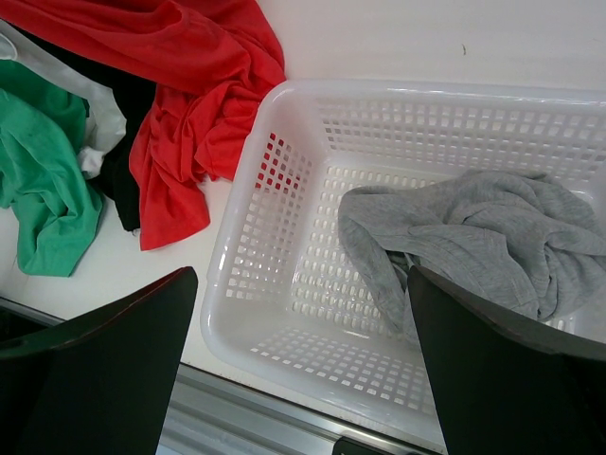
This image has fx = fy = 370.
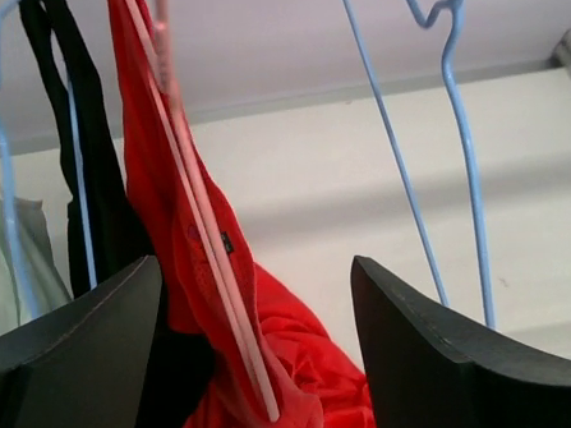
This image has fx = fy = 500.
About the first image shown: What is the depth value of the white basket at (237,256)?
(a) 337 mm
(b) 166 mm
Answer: (a)
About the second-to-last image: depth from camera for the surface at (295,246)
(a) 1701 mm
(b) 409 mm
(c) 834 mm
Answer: (b)
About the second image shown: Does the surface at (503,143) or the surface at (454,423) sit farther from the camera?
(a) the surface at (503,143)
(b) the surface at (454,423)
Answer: (a)
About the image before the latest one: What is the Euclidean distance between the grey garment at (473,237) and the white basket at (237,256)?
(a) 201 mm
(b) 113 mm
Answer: (a)
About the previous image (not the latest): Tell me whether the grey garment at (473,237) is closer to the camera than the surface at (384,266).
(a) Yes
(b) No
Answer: (a)
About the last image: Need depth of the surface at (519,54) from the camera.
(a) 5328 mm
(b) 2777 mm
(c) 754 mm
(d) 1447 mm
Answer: (c)
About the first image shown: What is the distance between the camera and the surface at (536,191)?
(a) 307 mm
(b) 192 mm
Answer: (a)
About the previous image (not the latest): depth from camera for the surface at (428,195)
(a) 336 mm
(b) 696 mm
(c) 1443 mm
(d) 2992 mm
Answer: (a)
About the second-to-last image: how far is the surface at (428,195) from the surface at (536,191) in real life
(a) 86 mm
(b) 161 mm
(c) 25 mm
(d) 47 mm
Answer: (a)
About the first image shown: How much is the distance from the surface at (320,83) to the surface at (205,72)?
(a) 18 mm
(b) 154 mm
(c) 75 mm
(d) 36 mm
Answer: (b)
